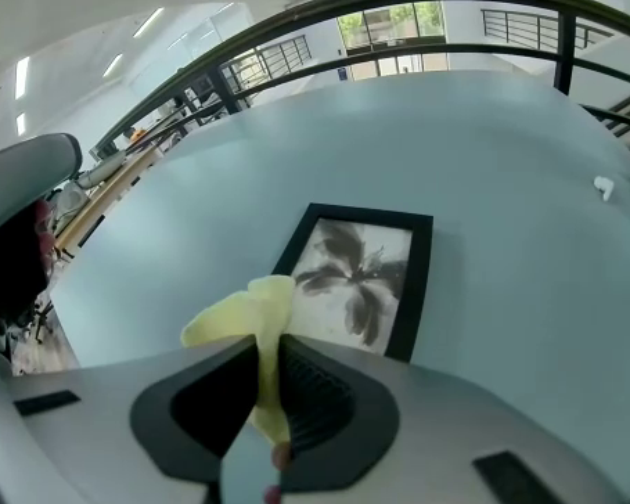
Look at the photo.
Distance of the cloth located at (249, 310) from the lens? Report lengths in inches. Number only. 4.4
Is the point at (186, 294) out past 20in from the camera? (yes/no) No
What depth does the camera see the point at (416, 323) at? Report lengths in inches. Number only. 5.2
